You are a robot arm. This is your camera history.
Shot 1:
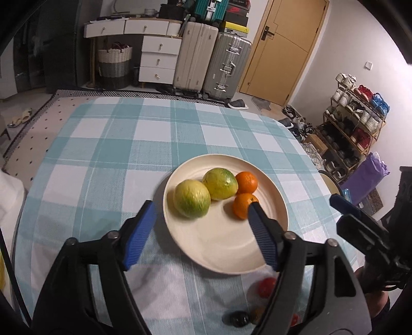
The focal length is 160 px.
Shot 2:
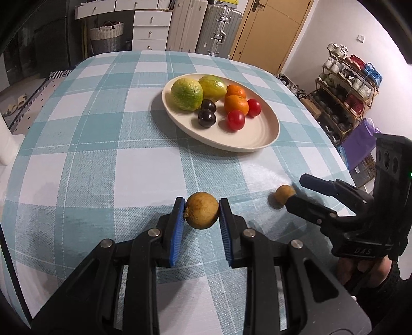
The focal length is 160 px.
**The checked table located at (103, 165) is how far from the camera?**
15.5 centimeters

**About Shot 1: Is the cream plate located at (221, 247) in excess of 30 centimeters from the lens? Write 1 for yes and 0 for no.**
0

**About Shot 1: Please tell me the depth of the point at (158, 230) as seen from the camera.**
18.9 centimeters

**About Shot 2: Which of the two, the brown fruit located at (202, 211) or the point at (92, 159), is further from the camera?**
The point at (92, 159)

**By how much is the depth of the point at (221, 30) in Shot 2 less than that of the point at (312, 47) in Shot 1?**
29.5 centimeters

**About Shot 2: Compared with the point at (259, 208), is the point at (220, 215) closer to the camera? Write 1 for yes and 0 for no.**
1

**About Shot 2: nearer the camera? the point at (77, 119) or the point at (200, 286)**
The point at (200, 286)

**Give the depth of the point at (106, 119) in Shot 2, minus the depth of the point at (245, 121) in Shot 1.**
-26.1 centimeters

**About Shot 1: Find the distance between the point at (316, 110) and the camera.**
166.9 centimeters

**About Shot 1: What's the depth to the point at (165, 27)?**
96.5 centimeters

